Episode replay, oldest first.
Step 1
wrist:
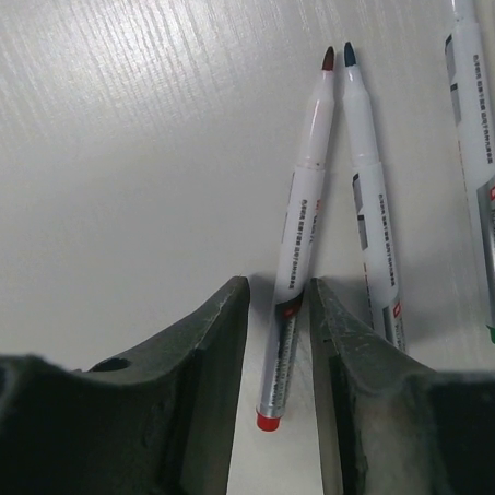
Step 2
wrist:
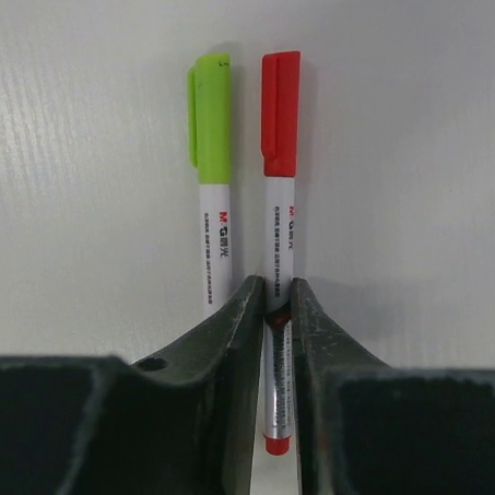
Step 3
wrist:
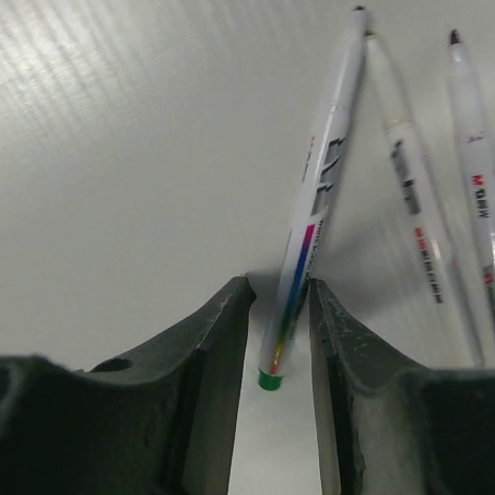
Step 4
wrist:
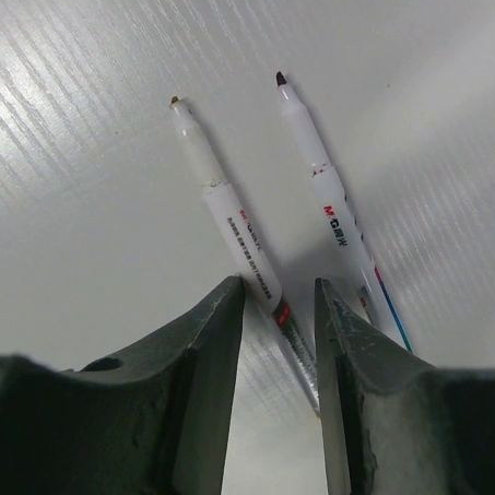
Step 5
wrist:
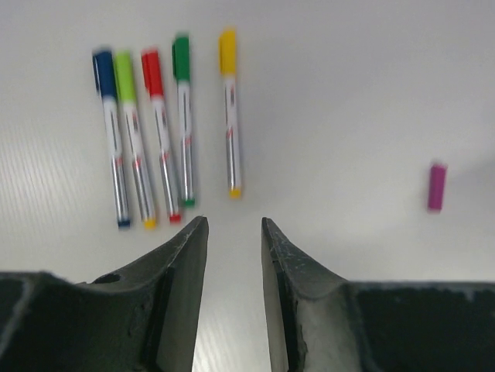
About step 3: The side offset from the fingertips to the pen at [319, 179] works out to 6 millimeters right.
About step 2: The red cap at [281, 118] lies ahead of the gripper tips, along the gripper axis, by 36 millimeters.
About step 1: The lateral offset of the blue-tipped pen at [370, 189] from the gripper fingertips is 21 millimeters right.
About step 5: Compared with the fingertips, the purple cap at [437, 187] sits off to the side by 169 millimeters right.
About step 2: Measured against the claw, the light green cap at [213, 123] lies left.
